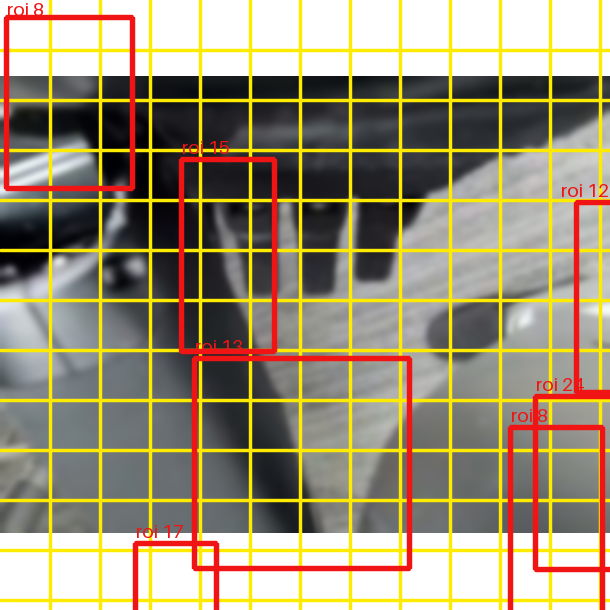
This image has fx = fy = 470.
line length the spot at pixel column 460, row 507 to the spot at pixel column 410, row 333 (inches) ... 19.8
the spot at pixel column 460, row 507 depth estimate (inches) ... 5.1
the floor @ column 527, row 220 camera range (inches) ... 22.9
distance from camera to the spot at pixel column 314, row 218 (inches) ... 5.2
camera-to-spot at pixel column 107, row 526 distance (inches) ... 2.5
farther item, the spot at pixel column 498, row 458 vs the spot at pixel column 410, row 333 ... spot at pixel column 410, row 333
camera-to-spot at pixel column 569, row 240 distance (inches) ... 22.3
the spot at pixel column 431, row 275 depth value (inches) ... 24.3
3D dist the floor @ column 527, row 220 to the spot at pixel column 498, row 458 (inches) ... 20.2
